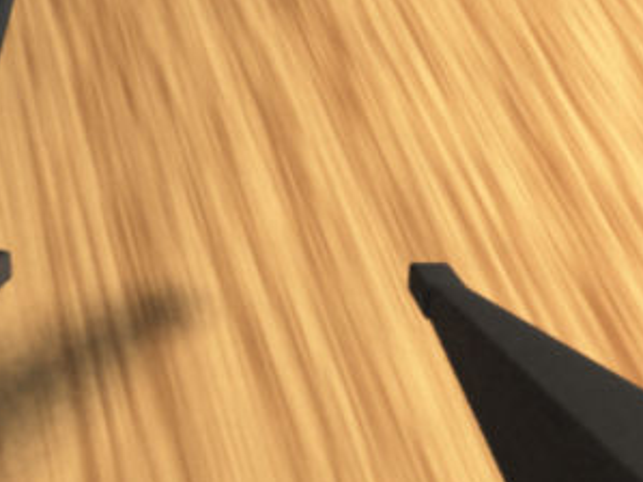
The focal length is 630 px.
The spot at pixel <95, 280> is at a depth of 7.8 inches.
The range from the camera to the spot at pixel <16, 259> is 7.7 inches.
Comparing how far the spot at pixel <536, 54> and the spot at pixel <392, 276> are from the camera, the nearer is the spot at pixel <392, 276>.
